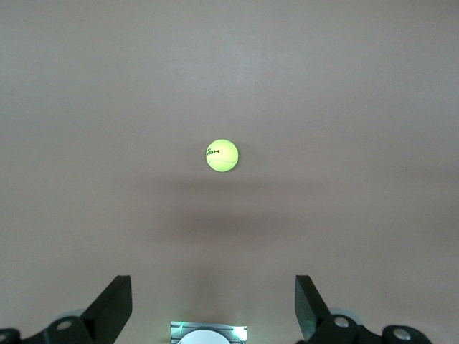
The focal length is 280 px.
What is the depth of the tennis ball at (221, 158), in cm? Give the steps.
Physical size ≈ 6.4 cm
Edge pixels: (221, 139), (221, 171)
Size in the image = 171 − 139 = 32 px
Depth = focal length × physical size / size in the image = 280 × 6.4 / 32 = 56.0 cm
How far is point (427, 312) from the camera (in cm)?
67.1
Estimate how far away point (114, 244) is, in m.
0.651
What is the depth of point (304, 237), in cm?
63.7
